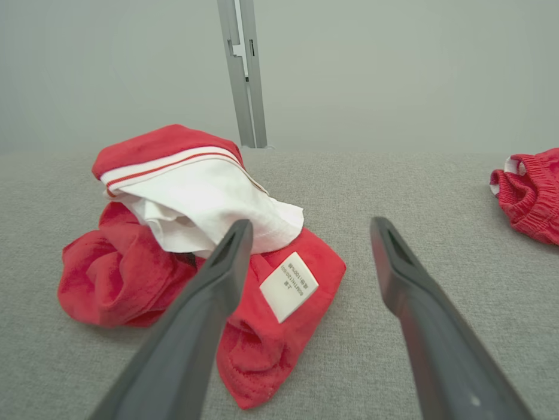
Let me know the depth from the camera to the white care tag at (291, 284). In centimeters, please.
Close to 16.7 centimeters.

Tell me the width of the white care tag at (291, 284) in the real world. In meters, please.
It measures about 0.031 meters.

